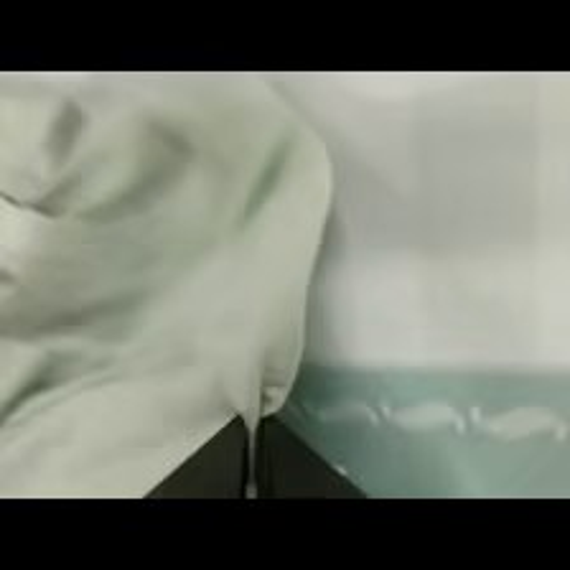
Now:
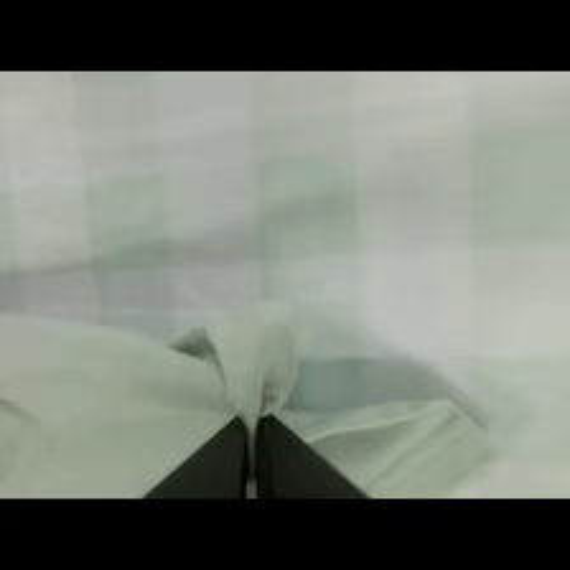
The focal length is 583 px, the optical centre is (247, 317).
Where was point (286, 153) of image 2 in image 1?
out of view
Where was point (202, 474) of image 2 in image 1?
on the gripper
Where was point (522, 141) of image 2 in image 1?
out of view
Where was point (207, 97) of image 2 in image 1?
out of view
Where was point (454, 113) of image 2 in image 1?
out of view
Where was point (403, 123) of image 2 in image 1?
out of view
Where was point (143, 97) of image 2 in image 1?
out of view
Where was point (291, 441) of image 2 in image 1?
on the gripper
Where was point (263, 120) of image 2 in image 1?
out of view
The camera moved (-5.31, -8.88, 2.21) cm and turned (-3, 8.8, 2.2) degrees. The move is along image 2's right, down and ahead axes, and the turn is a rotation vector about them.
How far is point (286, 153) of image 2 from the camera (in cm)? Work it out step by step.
Match in image 1: out of view, so can't triangulate
Depth ≈ 21.7 cm
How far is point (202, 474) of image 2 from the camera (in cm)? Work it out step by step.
Match in image 1: it moves with the camera, so can't triangulate
Depth ≈ 14.3 cm
